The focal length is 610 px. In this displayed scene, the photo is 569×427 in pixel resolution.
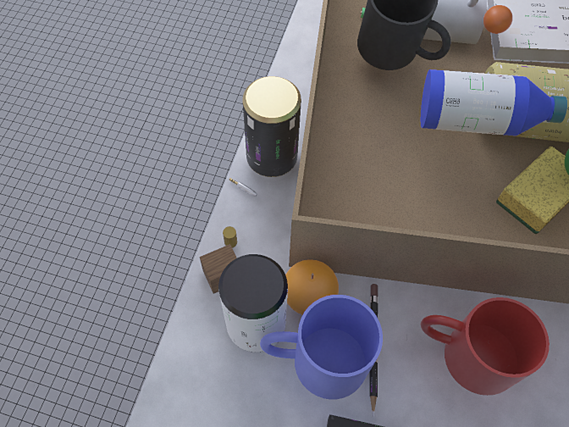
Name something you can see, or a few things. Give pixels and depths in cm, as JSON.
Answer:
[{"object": "bottle", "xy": [486, 103], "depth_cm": 67.2}, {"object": "can", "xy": [253, 300], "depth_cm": 56.4}]

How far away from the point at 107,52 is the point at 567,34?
4.313 ft

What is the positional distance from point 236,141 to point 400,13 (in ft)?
2.836

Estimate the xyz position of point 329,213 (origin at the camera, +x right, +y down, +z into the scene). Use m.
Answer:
(0.055, 0.001, 0.744)

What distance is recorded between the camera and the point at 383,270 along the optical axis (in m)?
0.687

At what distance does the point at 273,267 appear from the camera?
0.580m

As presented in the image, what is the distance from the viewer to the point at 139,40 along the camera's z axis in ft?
5.888

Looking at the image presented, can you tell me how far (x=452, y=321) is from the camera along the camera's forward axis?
61.0cm

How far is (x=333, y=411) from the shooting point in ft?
2.091

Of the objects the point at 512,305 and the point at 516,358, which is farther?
the point at 516,358

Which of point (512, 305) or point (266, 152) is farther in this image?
point (266, 152)

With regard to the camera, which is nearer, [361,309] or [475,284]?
[361,309]

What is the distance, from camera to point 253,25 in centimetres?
182.8

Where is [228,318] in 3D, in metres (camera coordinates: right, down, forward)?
(-0.055, 0.103, 0.593)

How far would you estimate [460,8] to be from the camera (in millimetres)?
824

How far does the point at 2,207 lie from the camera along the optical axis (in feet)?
4.989

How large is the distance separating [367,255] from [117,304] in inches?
35.66

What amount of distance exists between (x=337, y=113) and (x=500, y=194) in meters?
0.232
